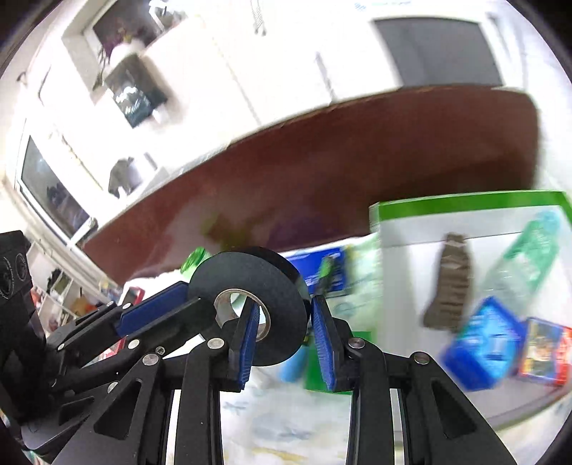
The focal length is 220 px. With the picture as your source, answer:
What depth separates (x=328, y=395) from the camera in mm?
164

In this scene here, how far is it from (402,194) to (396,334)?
12.7 centimetres

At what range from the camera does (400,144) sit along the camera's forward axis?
0.458ft

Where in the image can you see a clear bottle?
[518,258]

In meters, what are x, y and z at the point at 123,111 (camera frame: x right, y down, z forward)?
(-0.554, -0.459, 0.500)

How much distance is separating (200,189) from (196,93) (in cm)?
59.4

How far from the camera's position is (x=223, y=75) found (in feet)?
1.67

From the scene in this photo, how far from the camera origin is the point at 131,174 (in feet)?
2.43

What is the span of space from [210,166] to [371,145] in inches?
5.35

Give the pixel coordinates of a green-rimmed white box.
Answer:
(465,202)

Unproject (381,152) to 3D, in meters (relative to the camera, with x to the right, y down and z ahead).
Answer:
(0.074, -0.071, 0.149)

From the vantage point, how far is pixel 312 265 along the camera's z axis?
0.24m

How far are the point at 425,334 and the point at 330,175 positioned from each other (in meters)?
0.17

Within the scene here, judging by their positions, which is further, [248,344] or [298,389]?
[298,389]

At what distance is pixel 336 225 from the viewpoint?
0.21m

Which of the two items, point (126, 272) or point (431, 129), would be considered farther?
point (126, 272)

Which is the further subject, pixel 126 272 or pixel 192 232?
pixel 126 272

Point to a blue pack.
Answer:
(486, 351)

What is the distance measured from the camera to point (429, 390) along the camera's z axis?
0.05m

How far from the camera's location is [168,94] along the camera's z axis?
1.768 feet

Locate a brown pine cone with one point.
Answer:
[449,286]

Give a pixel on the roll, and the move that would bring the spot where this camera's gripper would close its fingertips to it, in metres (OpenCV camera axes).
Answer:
(275,298), offset (-0.006, -0.007, -0.013)
